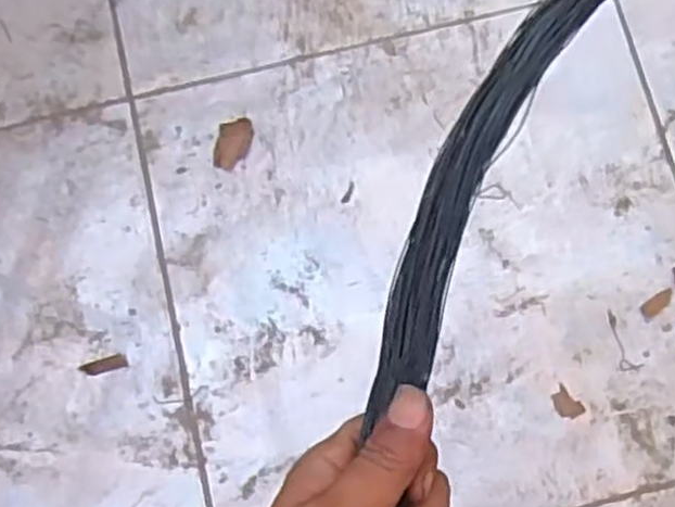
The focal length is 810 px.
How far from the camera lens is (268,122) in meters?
0.684

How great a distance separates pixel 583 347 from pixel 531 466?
0.318 ft

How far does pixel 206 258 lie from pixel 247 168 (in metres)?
0.079

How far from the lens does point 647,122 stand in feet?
2.075

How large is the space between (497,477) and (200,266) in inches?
10.91

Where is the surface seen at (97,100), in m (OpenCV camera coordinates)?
(-0.185, -0.117, 0.714)

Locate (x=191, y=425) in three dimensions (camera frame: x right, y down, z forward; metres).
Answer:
(-0.103, 0.128, 0.607)

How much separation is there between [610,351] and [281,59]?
35.5 centimetres

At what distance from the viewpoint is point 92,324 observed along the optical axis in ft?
2.125

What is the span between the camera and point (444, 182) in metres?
0.321

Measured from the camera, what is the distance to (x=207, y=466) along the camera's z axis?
596 mm

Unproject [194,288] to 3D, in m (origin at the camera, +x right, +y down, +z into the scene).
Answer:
(-0.104, 0.030, 0.644)

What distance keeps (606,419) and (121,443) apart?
1.161 feet

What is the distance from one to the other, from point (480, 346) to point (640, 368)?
0.395 ft

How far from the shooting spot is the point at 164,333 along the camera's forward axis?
635 mm

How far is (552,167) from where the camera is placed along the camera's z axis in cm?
63.2

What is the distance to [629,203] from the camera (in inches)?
24.12

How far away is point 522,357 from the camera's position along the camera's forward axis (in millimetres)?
584
